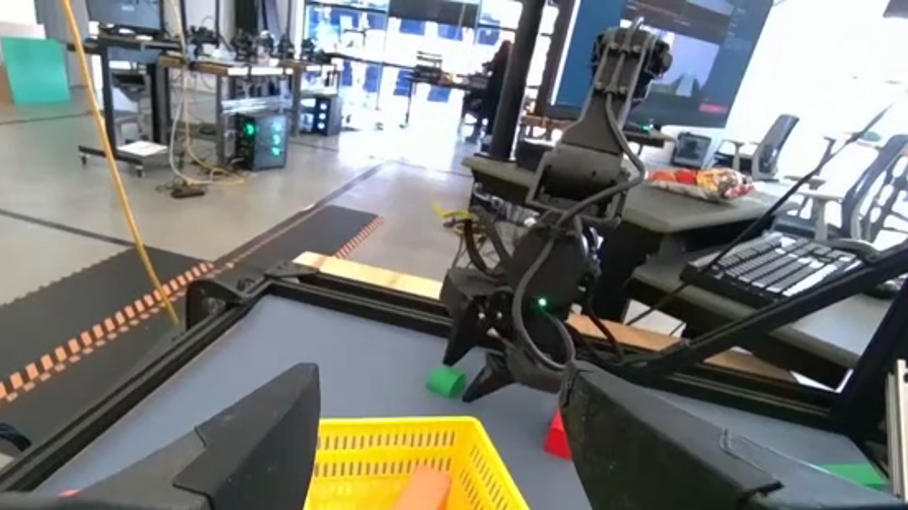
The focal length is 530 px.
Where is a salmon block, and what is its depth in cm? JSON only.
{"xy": [423, 496], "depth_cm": 39.4}
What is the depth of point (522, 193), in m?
0.997
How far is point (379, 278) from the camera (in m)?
0.811
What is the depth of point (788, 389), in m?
0.654
